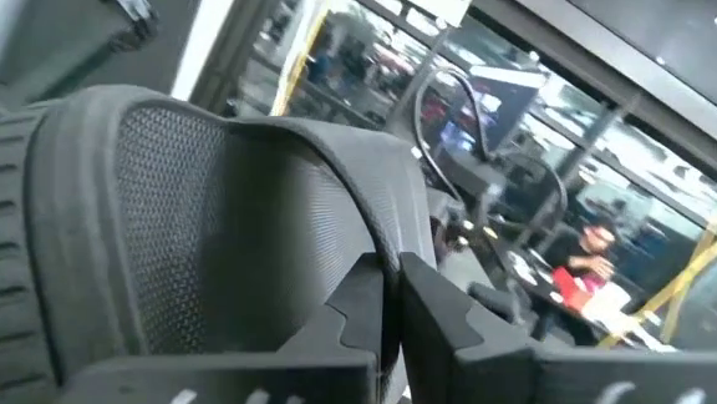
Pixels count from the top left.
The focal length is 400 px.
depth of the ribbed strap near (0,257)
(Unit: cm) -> 9.7 cm from the camera.
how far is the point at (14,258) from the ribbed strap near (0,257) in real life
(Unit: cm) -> They're about 0.3 cm apart.
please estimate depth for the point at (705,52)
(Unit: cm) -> I'd say 314.8 cm.
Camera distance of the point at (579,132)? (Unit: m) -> Roughly 3.541 m.
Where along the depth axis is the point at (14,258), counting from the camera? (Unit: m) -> The point at (14,258) sits about 0.099 m away.
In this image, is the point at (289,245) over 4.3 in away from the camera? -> Yes.
